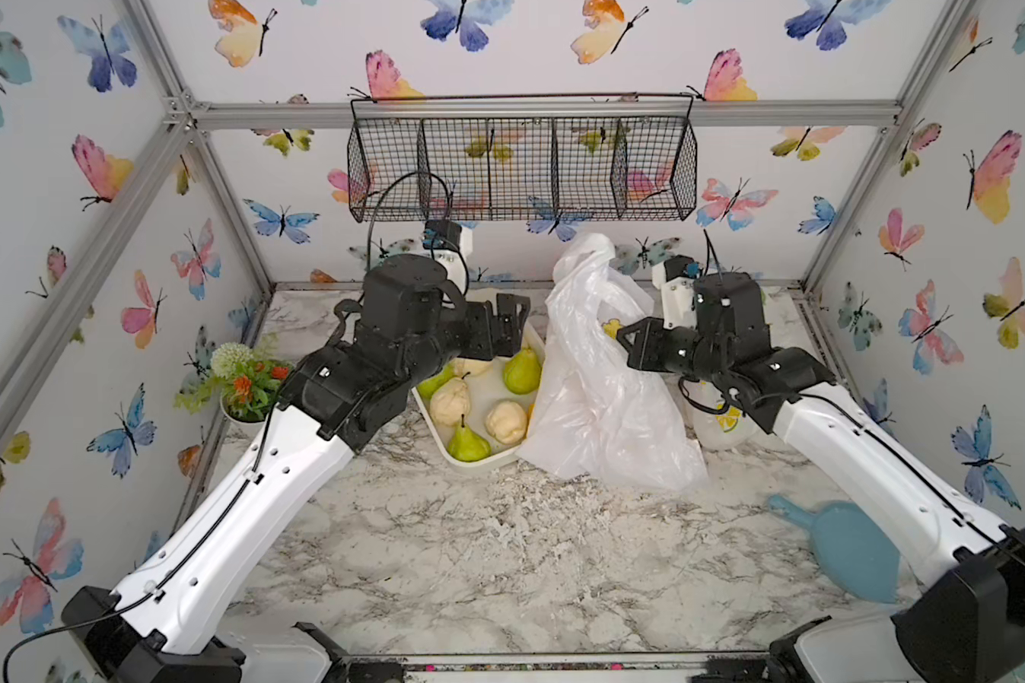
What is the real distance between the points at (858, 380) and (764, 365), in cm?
70.3
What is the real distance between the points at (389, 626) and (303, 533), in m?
0.201
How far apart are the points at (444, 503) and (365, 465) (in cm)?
15.3
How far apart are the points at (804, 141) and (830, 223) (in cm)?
21.2
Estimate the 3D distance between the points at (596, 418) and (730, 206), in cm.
58.4
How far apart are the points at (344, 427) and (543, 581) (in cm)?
52.5
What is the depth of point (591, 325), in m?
0.773
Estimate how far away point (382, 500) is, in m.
0.931
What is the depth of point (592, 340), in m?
0.772
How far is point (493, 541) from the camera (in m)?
0.888
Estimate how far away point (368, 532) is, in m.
0.895
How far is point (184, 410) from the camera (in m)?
0.903
